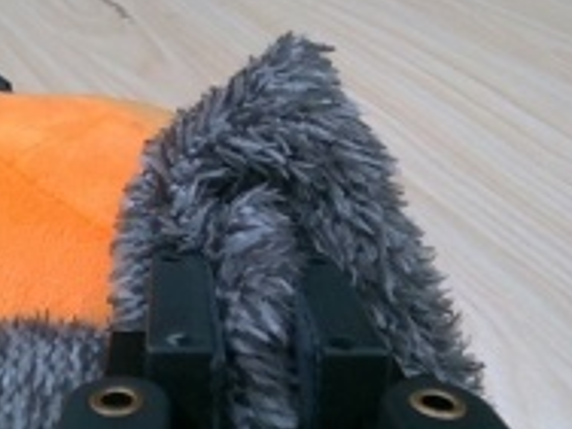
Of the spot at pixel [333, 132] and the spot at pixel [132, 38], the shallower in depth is the spot at pixel [333, 132].
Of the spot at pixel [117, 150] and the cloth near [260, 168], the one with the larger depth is the spot at pixel [117, 150].
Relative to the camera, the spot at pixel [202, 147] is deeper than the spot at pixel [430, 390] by 4.3 cm.
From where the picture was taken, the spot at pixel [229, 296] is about 9.3 cm away.
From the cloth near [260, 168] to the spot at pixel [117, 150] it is 4.0 cm.
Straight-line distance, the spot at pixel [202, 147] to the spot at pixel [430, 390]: 6.1 cm.
